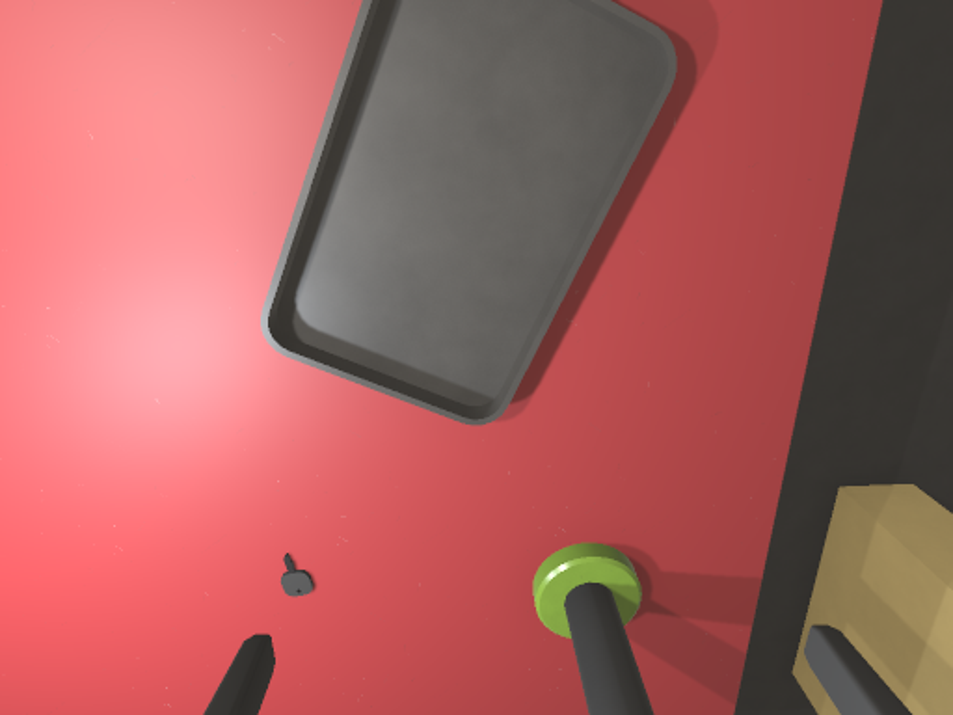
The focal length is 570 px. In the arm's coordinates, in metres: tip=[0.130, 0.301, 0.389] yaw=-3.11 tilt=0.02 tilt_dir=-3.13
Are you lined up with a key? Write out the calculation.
Key: at (295, 580)
Spot straight below the gripper: (473, 248)
Error right in the picture ≈ -0.154 m
Error up in the picture ≈ -0.273 m
Picture right, in the arm's axes = (cos(yaw), sin(yaw)) = (cos(-3.11), sin(-3.11)) = (-1.000, -0.032)
Picture up, in the arm's axes = (-sin(yaw), cos(yaw)) = (0.032, -1.000)
Move = error right × picture right + error up × picture up = -0.154 × (-1.000, -0.032) + (-0.273) × (0.032, -1.000) = (0.145, 0.278) m
Target = tip + move = (0.130, 0.301) + (0.145, 0.278) = (0.275, 0.579) m
Distance to move = √(0.145² + 0.278²) = 0.314 m
Lined up (within 0.02 m)? 0.314 ≥ 0.02, so no
